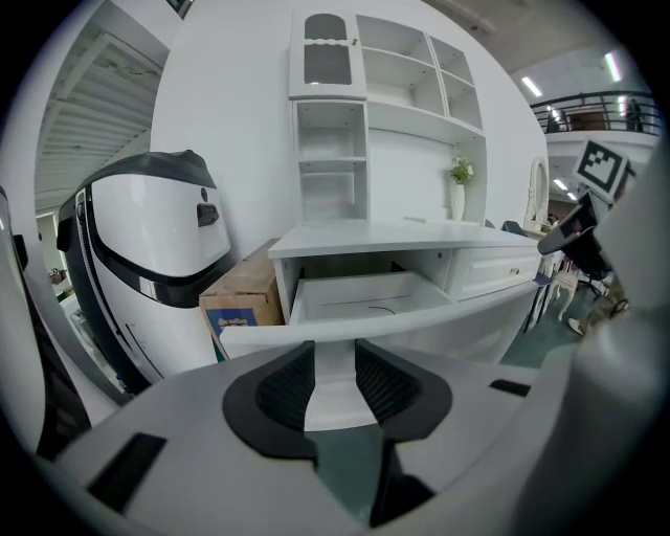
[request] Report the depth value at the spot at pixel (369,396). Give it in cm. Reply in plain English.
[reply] The distance from the camera to the spot at pixel (369,396) is 9 cm.
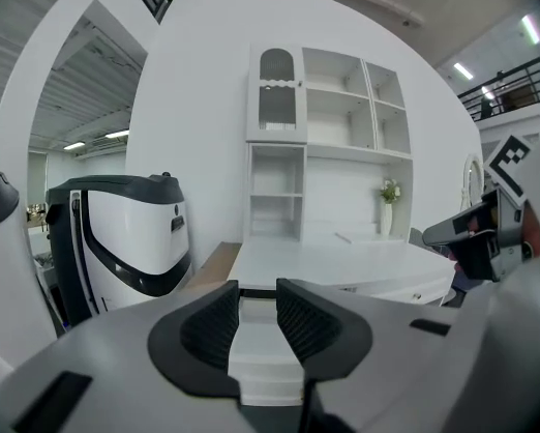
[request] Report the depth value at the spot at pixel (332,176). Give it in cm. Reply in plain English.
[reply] The distance from the camera to the spot at pixel (332,176) is 97 cm.
